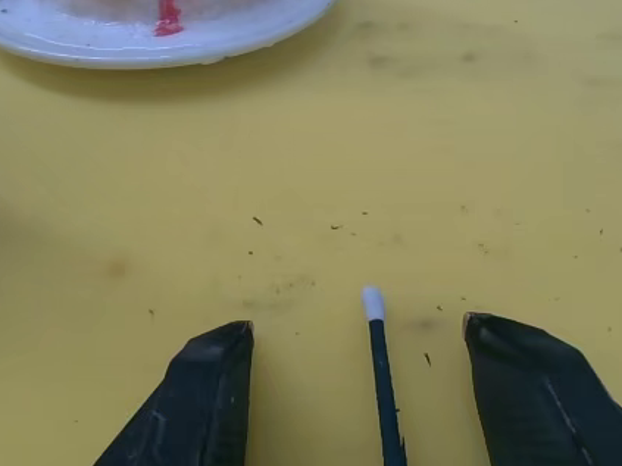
distance from the point at (105,460) to the match at (387,441) is roughly 5 cm
distance from the point at (569,69) to the point at (521,215) is roughly 8 cm
distance from the point at (258,83) to the point at (415,249) is roughly 8 cm
distance from the point at (593,413) to the point at (619,81) is roughly 15 cm
